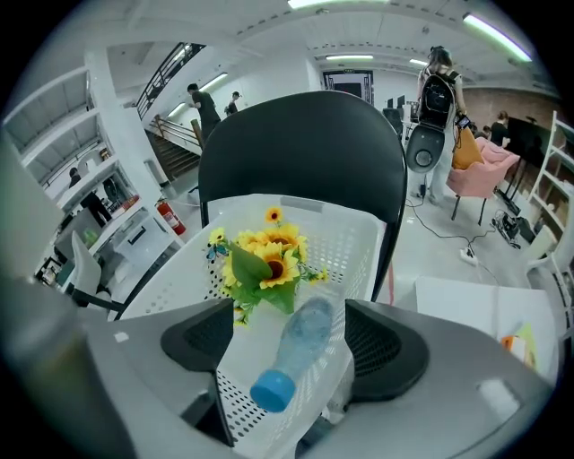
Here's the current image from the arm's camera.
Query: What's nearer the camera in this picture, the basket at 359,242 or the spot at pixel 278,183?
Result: basket at 359,242
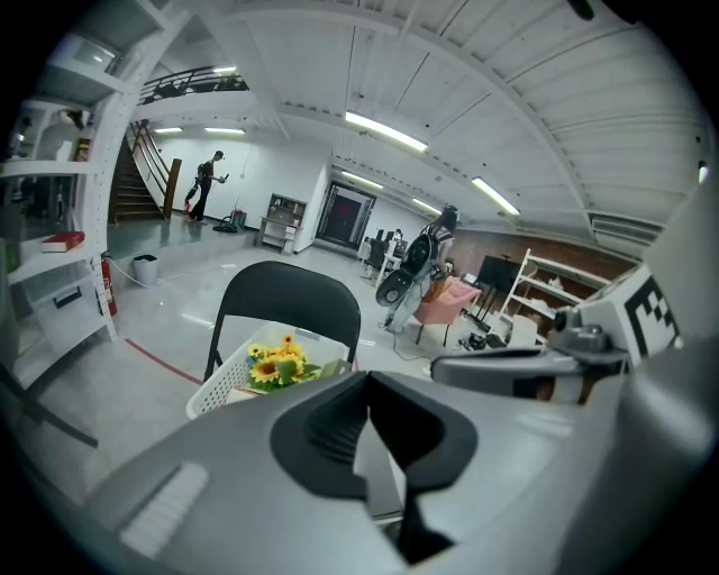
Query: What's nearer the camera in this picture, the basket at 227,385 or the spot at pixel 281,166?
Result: basket at 227,385
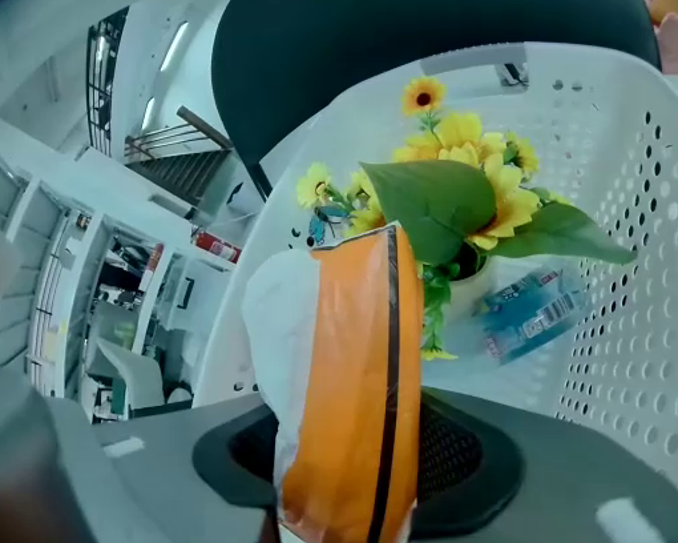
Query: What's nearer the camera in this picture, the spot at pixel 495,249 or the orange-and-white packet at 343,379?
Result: orange-and-white packet at 343,379
